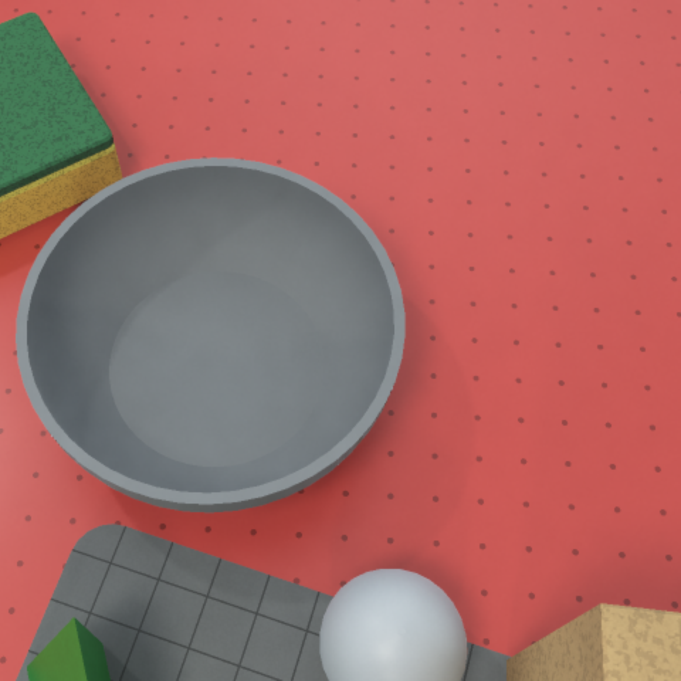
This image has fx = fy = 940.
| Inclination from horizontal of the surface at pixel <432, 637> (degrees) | 24 |
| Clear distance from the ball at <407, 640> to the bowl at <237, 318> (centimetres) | 3.0 |
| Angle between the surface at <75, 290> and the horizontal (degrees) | 60 |
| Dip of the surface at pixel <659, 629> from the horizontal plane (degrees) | 0 |
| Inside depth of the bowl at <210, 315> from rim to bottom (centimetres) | 3.7 |
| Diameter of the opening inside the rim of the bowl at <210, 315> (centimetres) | 11.6 |
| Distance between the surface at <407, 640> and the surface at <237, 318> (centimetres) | 13.2 |
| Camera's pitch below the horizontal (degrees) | 64 |
